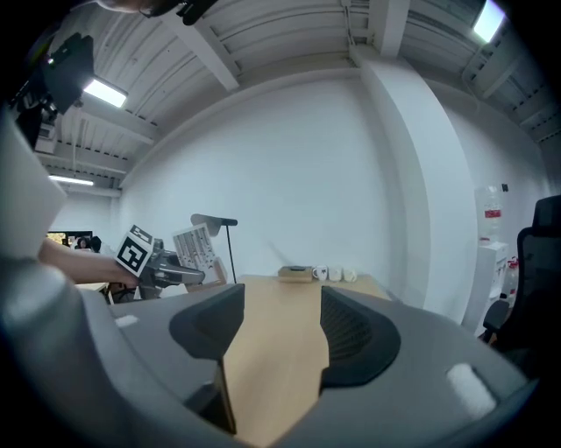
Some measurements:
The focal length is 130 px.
please estimate depth for the point at [186, 171]
Answer:
51.9 inches.
Range to the point at [226, 143]?
Answer:
45.4 inches.
The point at [375, 158]: more than 20 inches from the lens or not? True or false?
Answer:
True.
